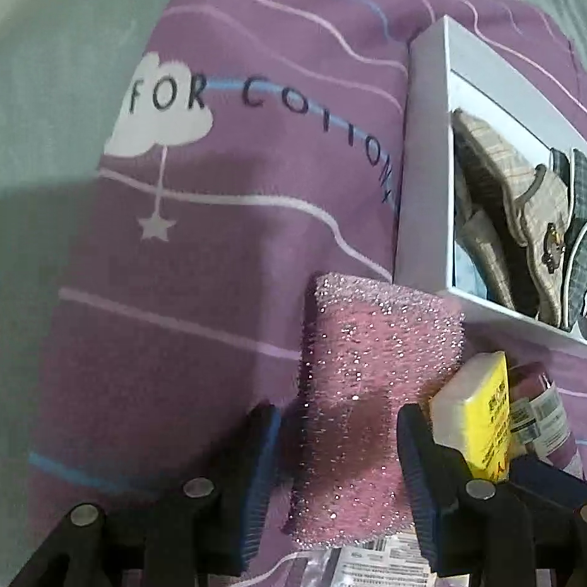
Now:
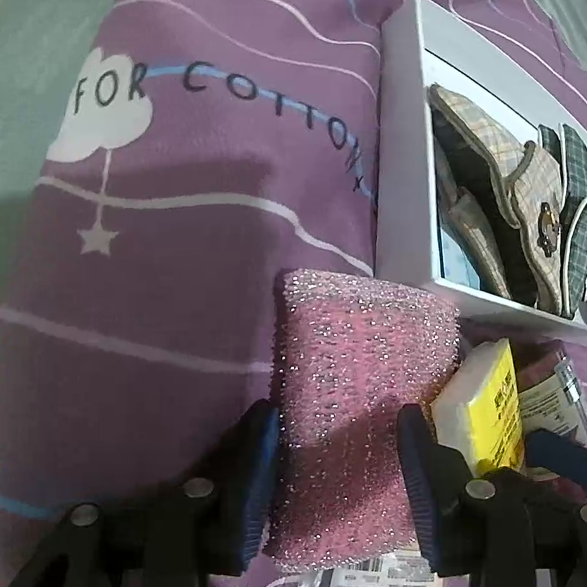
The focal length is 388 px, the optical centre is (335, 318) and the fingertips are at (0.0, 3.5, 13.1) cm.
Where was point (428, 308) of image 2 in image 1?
[438, 312]
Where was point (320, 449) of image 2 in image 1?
[341, 436]
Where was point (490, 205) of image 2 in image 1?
[501, 223]
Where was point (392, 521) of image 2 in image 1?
[398, 504]
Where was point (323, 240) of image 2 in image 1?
[353, 247]
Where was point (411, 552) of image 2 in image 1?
[411, 535]
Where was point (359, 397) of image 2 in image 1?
[377, 391]
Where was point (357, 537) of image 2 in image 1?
[367, 518]
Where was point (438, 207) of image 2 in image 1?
[455, 223]
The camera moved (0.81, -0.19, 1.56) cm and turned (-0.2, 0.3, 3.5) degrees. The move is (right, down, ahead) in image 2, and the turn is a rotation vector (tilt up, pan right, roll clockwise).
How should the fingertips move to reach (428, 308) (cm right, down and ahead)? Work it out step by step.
Same point in image 1: (438, 312)
Lens distortion: small
With the camera's turn undone = (438, 312) rotated by (0.2, -0.3, -3.5) degrees = (435, 304)
Disparity in x = 435 - 428 = 7 px, too small to triangulate
Depth ≈ 14.1 cm
Right of the camera = (x - centre x) · depth / focal length = (428 - 335) · 14.1 / 388 = 3.4 cm
Down from the camera = (y - centre y) · depth / focal length = (308 - 318) · 14.1 / 388 = -0.4 cm
Offset = (right, down, depth) - fingertips = (3.4, -0.4, 14.1) - (0.0, 3.5, 13.1) = (3.4, -3.9, 1.0) cm
Would closing now pinch that exact spot? no
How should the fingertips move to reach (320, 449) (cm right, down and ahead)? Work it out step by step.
Same point in image 1: (341, 436)
Lens distortion: small
With the camera's turn undone = (341, 436) rotated by (0.2, -0.3, -3.5) degrees = (346, 434)
Disparity in x = 346 - 320 = 26 px
Pixels from centre = 346 - 335 = 11 px
Depth = (focal length · move right - pixels from centre · move ahead) / disparity = (388 · 0.81 - 11 · 1.56) / 26 = (314.28 - 17.16) / 26 = 297.12 / 26 = 11.4 cm
Right of the camera ≈ -0.5 cm
Down from the camera ≈ 4.0 cm
Offset = (right, down, depth) - fingertips = (-0.5, 4.0, 11.4) - (0.0, 3.5, 13.1) = (-0.5, 0.5, -1.7) cm
Would closing now pinch that exact spot? yes
